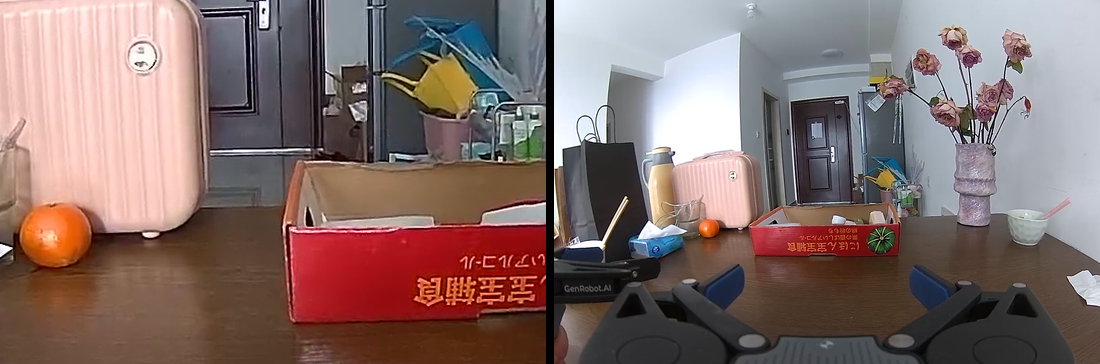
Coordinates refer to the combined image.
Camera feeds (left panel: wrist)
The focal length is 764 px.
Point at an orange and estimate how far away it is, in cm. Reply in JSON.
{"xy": [57, 235], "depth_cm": 62.9}
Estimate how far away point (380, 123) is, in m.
3.35
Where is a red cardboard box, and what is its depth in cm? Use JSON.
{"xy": [504, 279], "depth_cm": 51.5}
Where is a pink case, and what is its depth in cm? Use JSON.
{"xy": [52, 106], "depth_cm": 67.7}
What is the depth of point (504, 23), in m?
3.11
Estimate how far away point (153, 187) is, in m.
0.70
